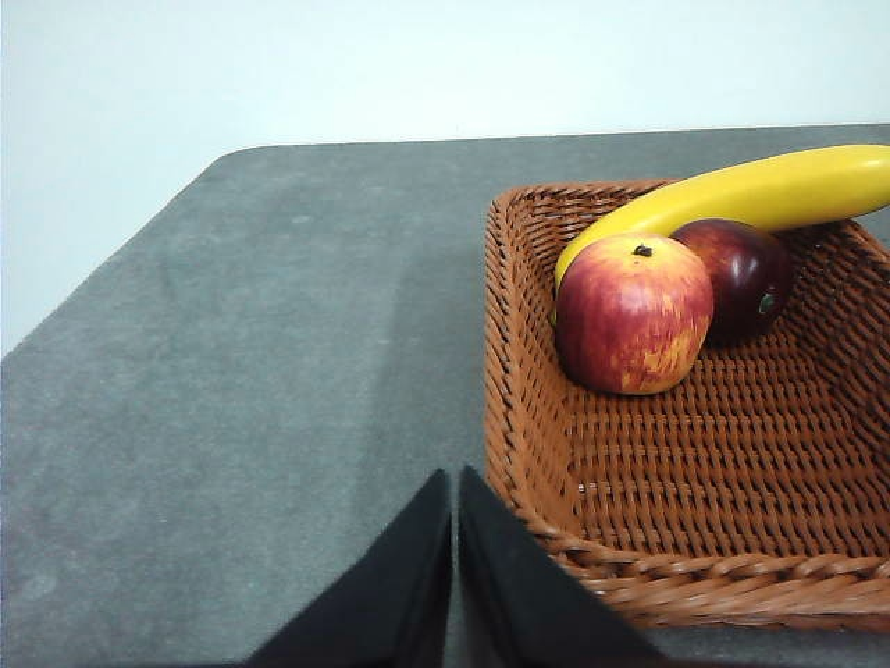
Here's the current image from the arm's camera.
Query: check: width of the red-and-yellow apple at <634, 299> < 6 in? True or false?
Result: True
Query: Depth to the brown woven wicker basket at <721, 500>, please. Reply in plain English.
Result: About 10.0 in from the camera.
